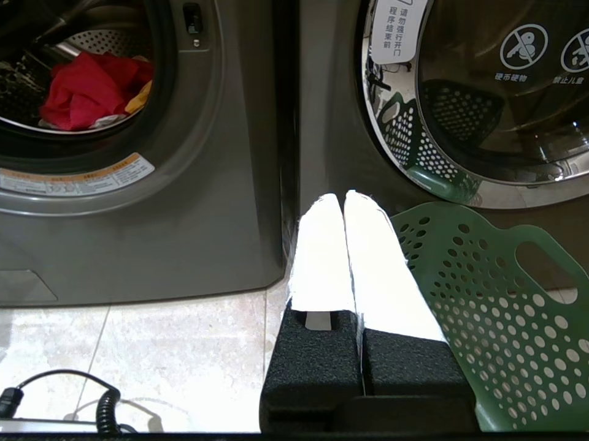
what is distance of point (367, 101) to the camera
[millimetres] 491
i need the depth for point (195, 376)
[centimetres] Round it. 73
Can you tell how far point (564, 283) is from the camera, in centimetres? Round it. 80
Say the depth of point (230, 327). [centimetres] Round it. 80
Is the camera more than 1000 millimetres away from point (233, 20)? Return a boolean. false
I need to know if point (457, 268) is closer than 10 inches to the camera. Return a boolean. false
